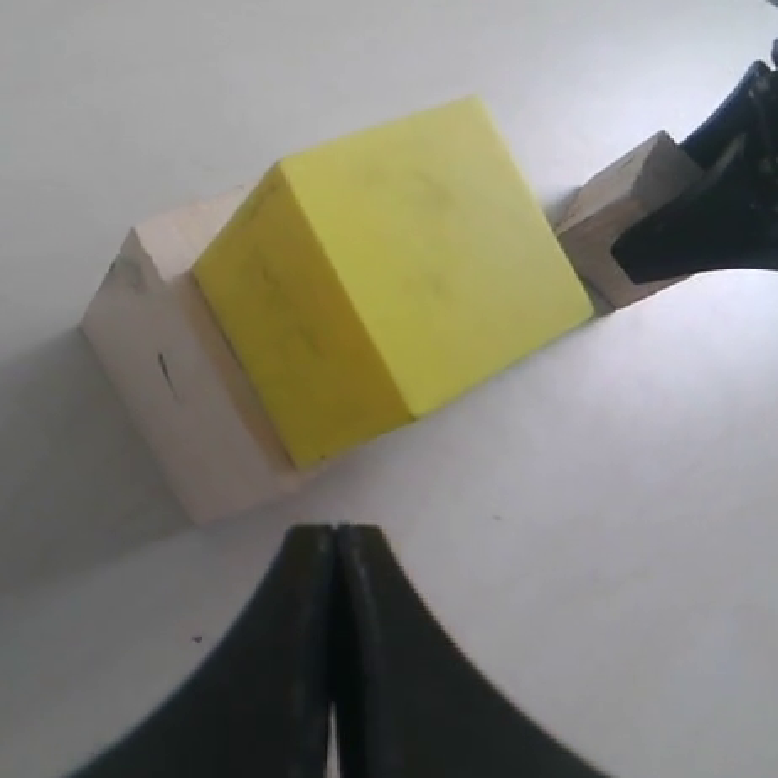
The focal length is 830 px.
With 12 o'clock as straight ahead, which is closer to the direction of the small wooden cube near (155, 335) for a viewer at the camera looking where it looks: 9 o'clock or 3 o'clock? 9 o'clock
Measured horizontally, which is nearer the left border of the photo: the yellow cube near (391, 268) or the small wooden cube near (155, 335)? The small wooden cube
